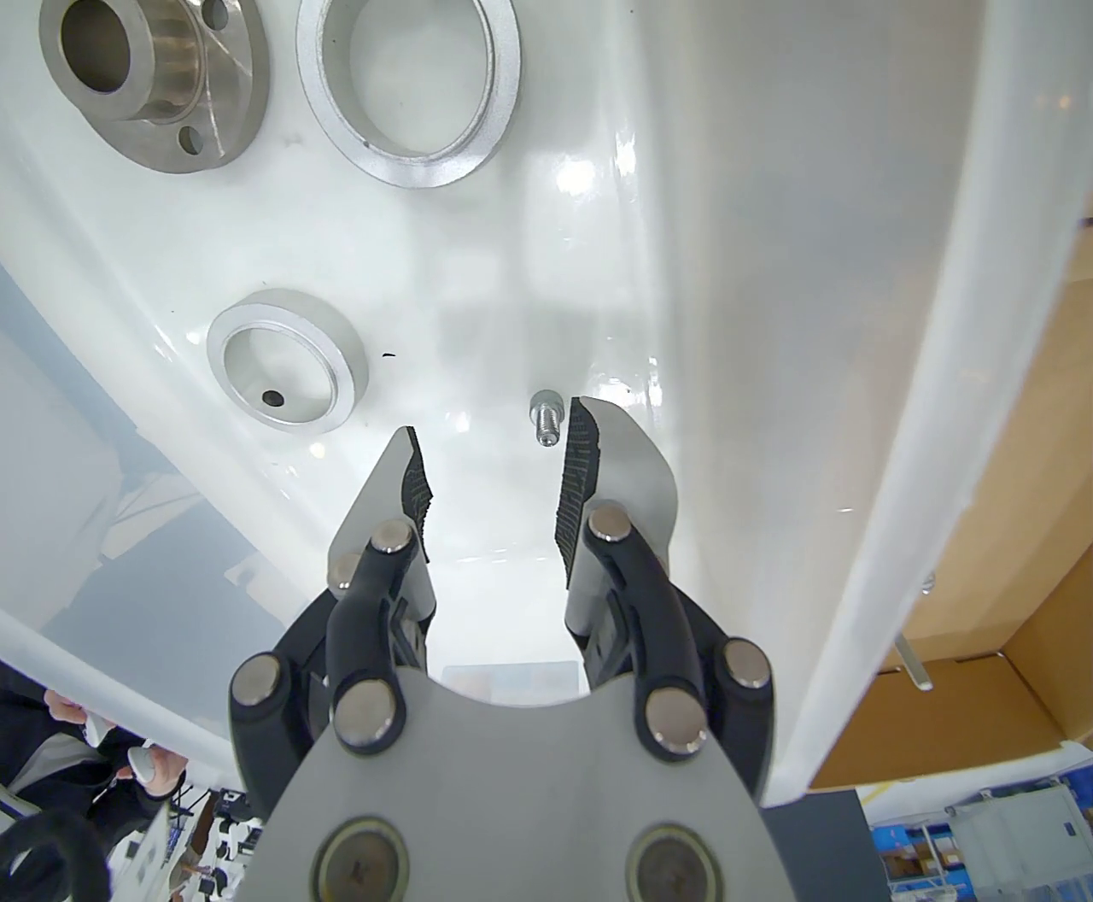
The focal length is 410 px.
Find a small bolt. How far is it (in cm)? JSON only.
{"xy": [546, 419], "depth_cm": 14.0}
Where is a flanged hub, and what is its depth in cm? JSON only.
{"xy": [146, 72], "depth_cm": 7.7}
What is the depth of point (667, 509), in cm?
9.1
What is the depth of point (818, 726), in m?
0.09
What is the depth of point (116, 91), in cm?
8.0
